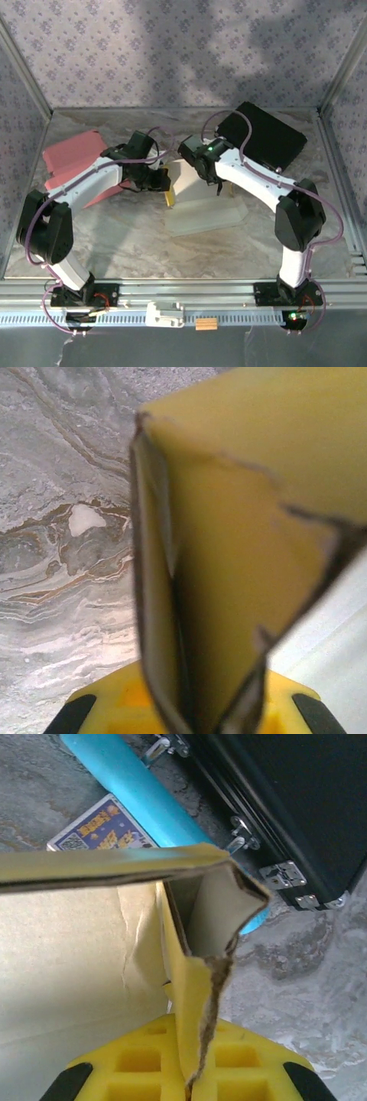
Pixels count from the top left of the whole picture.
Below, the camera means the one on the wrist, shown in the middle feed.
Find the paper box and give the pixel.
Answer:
[245,520]

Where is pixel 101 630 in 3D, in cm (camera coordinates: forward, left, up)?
(19.7, 5.4, -5.3)

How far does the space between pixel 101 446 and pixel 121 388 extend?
3.7cm

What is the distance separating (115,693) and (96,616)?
0.14m

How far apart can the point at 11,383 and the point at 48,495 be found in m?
0.06

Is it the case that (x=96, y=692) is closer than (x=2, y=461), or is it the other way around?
(x=96, y=692)

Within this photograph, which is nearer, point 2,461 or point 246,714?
point 246,714

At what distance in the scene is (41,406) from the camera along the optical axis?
0.16 m

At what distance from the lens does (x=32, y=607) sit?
17.4 centimetres

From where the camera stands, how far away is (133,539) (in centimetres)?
18.7

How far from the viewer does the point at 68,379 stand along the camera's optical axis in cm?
16.5

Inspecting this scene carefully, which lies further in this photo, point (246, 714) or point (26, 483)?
point (26, 483)

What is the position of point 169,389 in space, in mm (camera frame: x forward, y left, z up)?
(194, 9, 104)

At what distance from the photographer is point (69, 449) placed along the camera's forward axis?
17.1 centimetres

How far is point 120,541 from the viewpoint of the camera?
0.636ft

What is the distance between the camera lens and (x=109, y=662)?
20.3 centimetres

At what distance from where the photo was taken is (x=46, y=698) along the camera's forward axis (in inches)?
7.34
